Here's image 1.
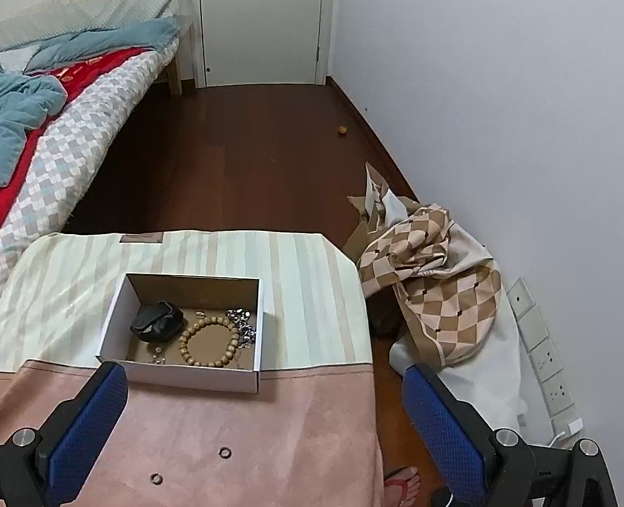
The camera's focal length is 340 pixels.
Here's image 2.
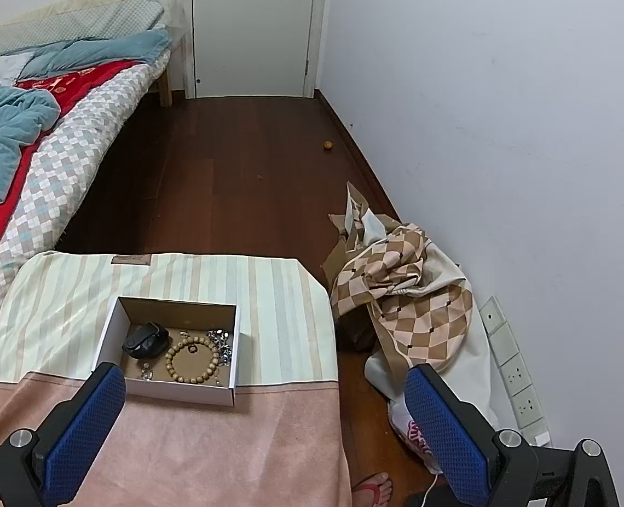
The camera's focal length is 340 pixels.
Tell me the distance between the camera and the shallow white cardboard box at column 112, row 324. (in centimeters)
39.5
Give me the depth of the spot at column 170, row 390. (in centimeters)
36.3
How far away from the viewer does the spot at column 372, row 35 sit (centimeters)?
135.6
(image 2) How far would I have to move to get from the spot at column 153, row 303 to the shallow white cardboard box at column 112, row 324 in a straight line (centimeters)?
6.7
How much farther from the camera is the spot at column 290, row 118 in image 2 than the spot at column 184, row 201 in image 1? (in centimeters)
79.3
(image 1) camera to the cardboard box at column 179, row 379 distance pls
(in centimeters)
33.8
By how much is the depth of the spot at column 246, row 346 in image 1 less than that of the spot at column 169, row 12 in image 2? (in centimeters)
112.9
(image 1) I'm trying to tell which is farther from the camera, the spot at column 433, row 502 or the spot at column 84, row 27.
spot at column 84, row 27
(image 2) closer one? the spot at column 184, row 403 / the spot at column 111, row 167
spot at column 184, row 403
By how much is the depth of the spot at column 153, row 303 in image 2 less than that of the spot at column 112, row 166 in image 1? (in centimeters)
97.0
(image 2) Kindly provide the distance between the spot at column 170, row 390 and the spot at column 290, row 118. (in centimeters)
199.4
